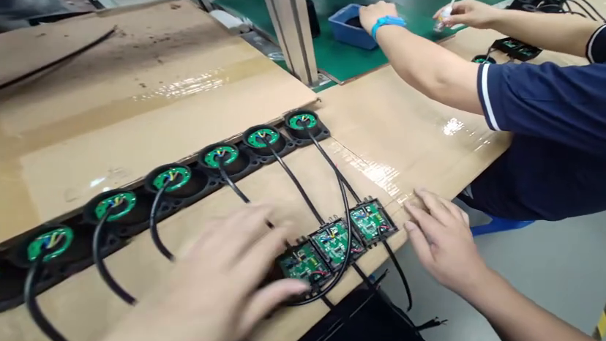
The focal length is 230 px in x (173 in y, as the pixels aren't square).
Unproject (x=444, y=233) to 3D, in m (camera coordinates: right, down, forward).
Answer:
(0.177, 0.108, 0.270)

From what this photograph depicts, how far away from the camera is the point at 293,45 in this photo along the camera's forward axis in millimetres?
354

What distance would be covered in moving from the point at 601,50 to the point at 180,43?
864 millimetres

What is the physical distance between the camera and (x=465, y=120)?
38.2 centimetres

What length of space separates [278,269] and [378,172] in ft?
0.712

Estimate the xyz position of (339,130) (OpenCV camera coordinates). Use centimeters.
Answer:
(6.5, -9.6, 40.8)

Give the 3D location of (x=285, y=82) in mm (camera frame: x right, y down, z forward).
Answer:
(-31, -213, 416)

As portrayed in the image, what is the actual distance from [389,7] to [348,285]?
0.621 m

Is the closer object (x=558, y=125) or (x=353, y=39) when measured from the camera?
(x=558, y=125)

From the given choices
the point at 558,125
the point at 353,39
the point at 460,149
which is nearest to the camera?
the point at 558,125

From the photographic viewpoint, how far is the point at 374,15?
36.9cm

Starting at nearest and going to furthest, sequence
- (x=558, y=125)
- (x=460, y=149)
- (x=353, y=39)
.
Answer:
(x=558, y=125)
(x=460, y=149)
(x=353, y=39)

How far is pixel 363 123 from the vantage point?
1.331 ft

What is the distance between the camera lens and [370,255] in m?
0.324

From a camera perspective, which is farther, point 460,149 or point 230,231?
point 460,149

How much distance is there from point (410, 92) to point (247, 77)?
0.318 metres

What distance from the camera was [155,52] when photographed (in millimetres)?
496

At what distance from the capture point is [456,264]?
0.826 ft

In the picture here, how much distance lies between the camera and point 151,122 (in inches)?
16.51

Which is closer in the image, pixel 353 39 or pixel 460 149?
pixel 460 149

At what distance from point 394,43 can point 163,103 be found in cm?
39.7

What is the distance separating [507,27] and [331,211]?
63.5 centimetres

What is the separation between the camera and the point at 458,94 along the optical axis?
254 mm
